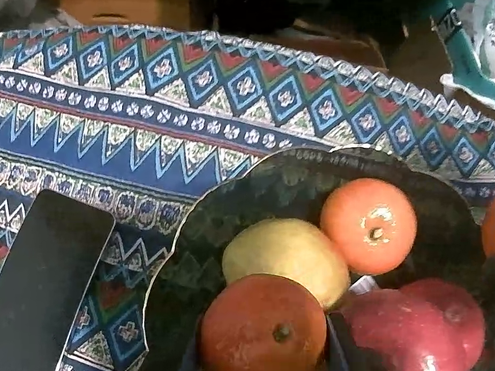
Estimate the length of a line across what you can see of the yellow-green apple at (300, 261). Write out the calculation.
True size ≈ 6.6 cm
Opposite edges: (229, 244), (348, 273)
Size in the image = sqrt((348 - 229)^2 + (273 - 244)^2) = 122 px
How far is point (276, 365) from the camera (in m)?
0.09
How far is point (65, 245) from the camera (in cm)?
20.0
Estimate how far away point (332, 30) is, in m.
0.63
